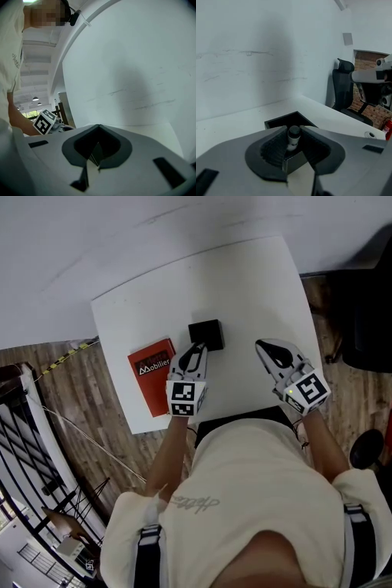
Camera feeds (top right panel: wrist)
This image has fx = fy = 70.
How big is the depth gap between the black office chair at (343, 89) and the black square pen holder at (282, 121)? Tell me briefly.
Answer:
Something like 68.5 centimetres.
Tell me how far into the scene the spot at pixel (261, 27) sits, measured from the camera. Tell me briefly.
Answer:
24.0 centimetres or so.
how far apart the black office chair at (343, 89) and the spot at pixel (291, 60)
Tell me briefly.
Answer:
About 80.0 centimetres apart.
